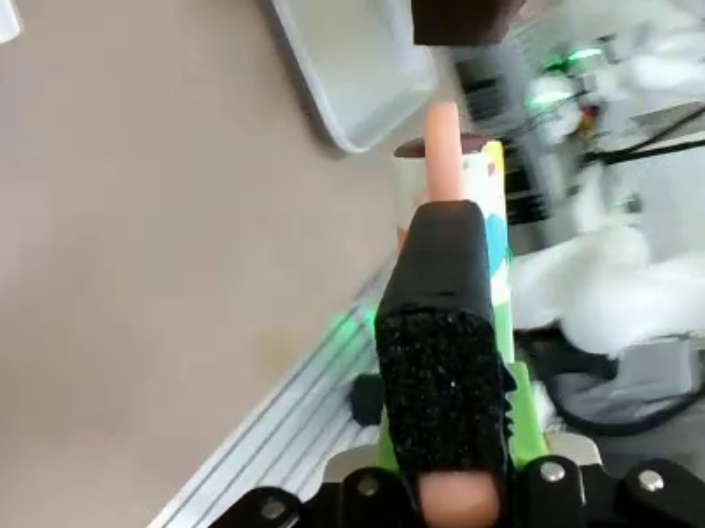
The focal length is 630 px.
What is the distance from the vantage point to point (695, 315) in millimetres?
751

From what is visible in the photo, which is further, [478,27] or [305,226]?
[305,226]

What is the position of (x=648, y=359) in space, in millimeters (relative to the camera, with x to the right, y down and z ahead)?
(1340, 446, 2643)

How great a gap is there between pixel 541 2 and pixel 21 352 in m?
2.191

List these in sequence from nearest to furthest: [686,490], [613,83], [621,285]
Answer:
[686,490] → [621,285] → [613,83]

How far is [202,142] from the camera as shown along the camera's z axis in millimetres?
540

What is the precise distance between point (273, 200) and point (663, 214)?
358.6cm

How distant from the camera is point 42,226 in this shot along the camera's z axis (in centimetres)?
40.6

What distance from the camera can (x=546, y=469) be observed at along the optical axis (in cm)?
10.6

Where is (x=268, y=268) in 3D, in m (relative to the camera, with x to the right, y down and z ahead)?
(-0.080, 0.004, 0.597)

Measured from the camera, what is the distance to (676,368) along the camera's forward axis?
2593 mm

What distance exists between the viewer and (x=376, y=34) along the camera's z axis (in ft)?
2.682

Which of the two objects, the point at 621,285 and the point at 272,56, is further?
the point at 621,285

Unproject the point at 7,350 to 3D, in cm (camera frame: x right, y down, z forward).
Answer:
(-22.8, 5.7, 37.4)

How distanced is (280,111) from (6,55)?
0.305 meters

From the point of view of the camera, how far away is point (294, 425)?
599mm

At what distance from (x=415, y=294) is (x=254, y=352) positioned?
1.573 feet

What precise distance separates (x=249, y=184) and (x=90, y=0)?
22.4 centimetres

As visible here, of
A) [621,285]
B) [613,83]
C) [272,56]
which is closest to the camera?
[272,56]

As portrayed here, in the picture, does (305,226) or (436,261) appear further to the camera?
(305,226)

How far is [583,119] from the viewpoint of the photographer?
2.092 m

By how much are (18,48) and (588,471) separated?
444 mm

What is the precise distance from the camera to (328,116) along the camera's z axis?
2.165 feet
